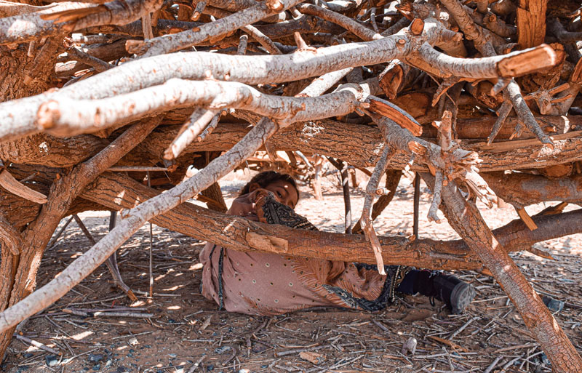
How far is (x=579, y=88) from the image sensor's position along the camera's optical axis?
2559 mm

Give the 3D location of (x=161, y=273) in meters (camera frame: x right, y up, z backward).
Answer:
(-1.47, -0.99, -4.72)

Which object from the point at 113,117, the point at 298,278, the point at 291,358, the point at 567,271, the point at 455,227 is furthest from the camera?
the point at 567,271

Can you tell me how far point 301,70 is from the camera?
4.86ft

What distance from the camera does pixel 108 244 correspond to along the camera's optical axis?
1308mm

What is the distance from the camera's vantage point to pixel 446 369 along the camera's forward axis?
271cm

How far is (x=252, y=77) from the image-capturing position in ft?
4.37

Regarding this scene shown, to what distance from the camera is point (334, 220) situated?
25.8 feet

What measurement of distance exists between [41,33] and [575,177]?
317cm

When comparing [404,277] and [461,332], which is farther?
[404,277]

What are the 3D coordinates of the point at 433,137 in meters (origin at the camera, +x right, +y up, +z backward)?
(1.01, 0.34, -2.94)

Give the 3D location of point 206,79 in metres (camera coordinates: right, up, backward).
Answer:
(-0.24, 0.31, -1.20)

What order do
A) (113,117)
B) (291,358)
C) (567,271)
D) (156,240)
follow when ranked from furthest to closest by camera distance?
(156,240), (567,271), (291,358), (113,117)

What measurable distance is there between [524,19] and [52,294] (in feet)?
8.72

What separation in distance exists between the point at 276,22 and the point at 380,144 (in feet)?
3.55

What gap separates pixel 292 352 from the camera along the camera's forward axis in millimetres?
2959

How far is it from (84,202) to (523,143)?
3250mm

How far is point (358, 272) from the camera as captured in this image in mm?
3771

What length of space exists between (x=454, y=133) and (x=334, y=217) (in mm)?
5656

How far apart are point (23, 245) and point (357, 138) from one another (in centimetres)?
246

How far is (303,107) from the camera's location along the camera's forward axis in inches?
61.6

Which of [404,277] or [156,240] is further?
[156,240]

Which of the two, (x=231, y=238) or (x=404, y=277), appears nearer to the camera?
(x=231, y=238)
